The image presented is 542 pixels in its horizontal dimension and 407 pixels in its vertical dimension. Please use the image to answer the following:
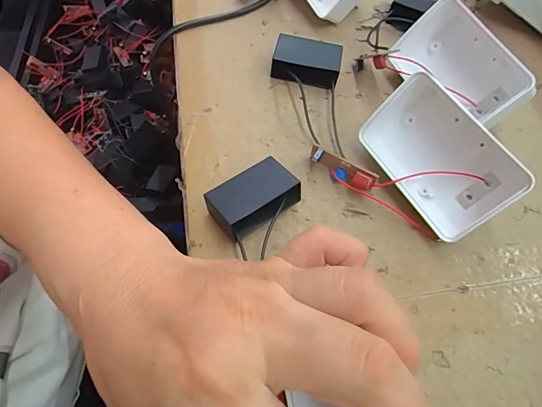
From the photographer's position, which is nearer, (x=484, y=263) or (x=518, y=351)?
(x=518, y=351)

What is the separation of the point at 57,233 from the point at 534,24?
39.0 centimetres

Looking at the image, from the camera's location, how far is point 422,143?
239mm

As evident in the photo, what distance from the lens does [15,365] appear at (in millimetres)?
241

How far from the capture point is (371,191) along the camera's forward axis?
0.234 metres

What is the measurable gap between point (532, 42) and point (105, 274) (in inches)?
14.55

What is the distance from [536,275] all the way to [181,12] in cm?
31.6

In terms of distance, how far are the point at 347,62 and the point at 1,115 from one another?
0.235m

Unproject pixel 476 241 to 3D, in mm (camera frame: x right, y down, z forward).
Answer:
(126, 23, 226)

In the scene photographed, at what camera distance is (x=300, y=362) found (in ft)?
0.364

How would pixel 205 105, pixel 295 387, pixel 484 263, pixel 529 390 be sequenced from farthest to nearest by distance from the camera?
1. pixel 205 105
2. pixel 484 263
3. pixel 529 390
4. pixel 295 387

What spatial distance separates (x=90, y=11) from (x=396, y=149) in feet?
2.226

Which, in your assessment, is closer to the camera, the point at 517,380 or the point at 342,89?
the point at 517,380

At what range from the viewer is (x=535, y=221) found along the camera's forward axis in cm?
23.6

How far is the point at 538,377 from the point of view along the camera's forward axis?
7.59 inches

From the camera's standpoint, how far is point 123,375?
11.8 cm

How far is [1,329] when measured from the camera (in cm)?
23.1

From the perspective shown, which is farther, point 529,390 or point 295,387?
point 529,390

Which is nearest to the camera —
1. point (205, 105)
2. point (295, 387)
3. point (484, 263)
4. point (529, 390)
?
point (295, 387)

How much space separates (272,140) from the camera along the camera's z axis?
25.1cm

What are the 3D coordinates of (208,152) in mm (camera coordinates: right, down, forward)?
(-41, -33, 242)

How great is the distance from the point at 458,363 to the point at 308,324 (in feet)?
0.414

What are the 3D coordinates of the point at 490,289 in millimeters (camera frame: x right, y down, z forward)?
(126, 49, 213)
